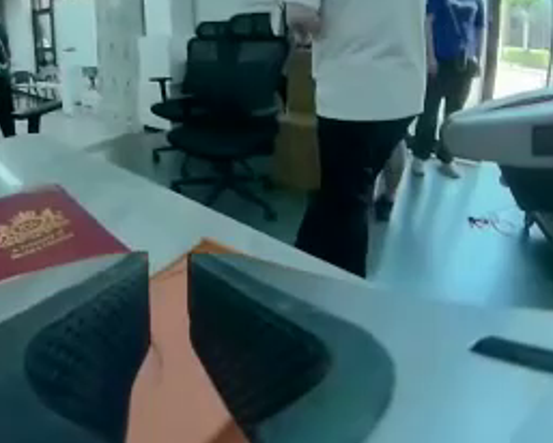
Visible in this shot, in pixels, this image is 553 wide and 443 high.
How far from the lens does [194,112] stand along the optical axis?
195.5 cm

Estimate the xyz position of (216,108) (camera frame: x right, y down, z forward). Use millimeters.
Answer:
(-362, -704, 1972)

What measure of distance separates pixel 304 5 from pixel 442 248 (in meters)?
1.545

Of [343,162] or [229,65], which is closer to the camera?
[343,162]

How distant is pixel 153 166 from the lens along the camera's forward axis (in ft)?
8.053

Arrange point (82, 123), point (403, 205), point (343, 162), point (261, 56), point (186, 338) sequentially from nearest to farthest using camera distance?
point (186, 338) < point (343, 162) < point (261, 56) < point (403, 205) < point (82, 123)

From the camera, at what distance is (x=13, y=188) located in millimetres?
515

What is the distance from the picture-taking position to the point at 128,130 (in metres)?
3.321

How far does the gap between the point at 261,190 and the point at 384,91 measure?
138.6cm

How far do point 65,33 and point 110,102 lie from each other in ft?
5.508

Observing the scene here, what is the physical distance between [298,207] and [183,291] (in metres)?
1.801

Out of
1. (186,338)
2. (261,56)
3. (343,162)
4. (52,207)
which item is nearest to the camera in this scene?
(186,338)

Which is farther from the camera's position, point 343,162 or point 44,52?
point 44,52

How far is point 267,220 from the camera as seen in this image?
6.352ft

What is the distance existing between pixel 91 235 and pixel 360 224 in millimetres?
960

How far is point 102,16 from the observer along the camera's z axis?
2.780 m

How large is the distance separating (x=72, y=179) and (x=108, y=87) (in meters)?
3.377

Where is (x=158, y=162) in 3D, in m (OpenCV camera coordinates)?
(-0.938, -0.446, 2.502)

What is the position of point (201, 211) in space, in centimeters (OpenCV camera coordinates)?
(-12.8, -1.3, 57.0)

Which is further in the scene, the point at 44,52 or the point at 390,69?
the point at 44,52

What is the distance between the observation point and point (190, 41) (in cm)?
238.2

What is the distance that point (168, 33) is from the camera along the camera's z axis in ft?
8.793

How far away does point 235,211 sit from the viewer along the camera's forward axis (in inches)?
77.65
